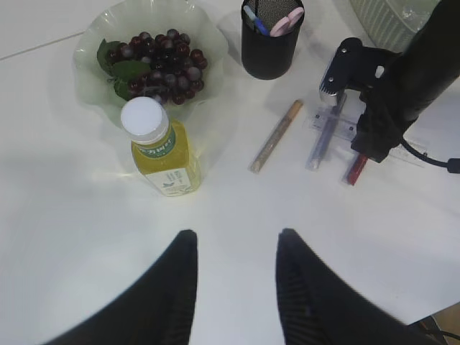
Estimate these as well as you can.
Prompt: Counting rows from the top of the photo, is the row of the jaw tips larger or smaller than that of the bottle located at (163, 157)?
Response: Larger.

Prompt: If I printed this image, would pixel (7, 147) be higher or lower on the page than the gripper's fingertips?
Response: Higher.

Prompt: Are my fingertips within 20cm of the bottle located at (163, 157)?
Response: No.

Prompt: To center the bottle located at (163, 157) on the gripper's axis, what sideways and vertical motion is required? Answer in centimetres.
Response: Left by 7.2cm, down by 5.4cm.

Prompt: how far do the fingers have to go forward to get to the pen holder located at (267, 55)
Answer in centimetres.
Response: 40.7cm.

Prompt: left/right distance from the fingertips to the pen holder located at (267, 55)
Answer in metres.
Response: Right by 0.047m.

